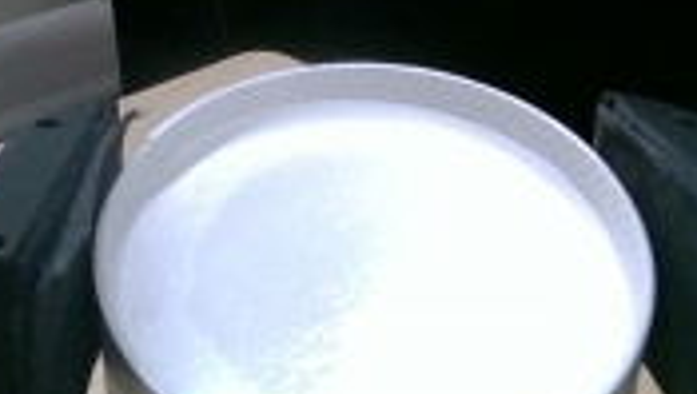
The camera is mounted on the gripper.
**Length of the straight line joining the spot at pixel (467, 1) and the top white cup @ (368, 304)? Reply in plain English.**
Roughly 117.7 cm in a straight line.

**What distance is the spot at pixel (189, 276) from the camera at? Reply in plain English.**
Around 8.6 cm.

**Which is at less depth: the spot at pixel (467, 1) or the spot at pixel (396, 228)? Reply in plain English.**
The spot at pixel (396, 228), it seems.

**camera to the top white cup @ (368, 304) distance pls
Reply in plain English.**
8.5 cm or so.

